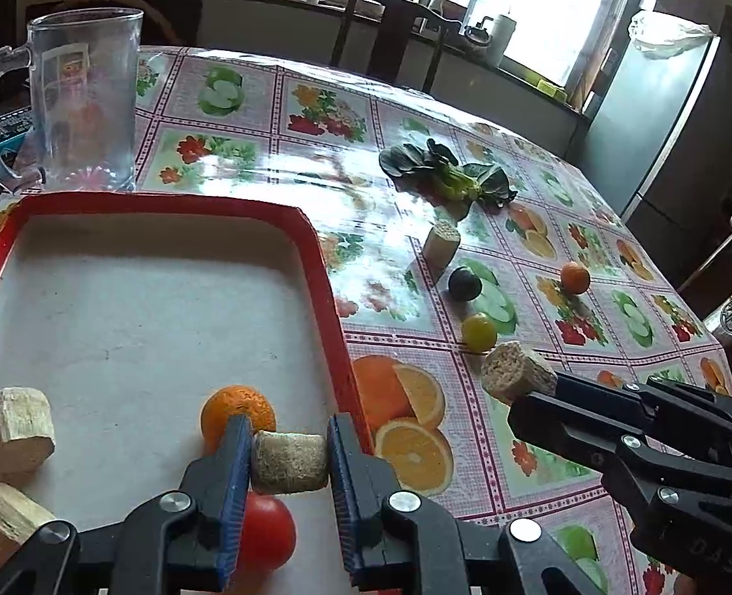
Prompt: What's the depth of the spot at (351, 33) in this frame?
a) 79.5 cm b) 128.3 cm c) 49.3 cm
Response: b)

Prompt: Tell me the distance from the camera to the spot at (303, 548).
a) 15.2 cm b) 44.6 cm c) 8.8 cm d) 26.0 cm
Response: a)

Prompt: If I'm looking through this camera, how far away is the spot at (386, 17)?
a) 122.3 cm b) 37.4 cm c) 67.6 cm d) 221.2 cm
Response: a)

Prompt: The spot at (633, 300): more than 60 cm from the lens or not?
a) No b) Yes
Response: a)

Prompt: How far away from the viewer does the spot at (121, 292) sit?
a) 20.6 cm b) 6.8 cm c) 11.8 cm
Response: a)

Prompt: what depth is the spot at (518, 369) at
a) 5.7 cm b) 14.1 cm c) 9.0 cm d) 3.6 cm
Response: b)

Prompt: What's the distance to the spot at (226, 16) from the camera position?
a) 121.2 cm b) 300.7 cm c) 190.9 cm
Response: a)

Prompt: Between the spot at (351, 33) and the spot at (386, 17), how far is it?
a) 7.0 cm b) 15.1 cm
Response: b)

